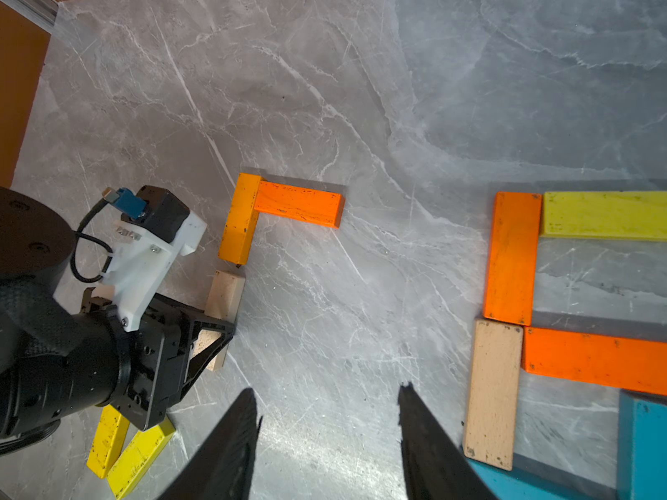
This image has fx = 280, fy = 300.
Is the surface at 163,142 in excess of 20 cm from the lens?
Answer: Yes.
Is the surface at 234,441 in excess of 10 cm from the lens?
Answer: No.
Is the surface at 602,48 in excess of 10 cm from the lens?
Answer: Yes.
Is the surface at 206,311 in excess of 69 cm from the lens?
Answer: No.
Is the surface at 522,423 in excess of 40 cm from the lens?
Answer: No.
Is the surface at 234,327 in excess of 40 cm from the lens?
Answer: No.
